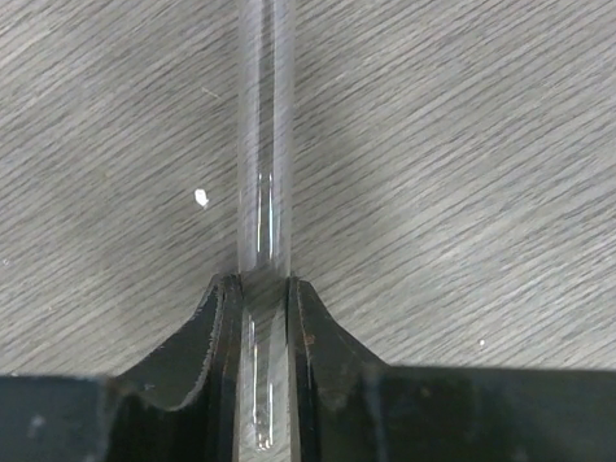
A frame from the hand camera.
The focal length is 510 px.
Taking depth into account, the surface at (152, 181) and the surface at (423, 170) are 0.08 meters apart.
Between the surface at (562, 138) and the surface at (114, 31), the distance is 0.13 meters.
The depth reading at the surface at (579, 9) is 0.15 meters.
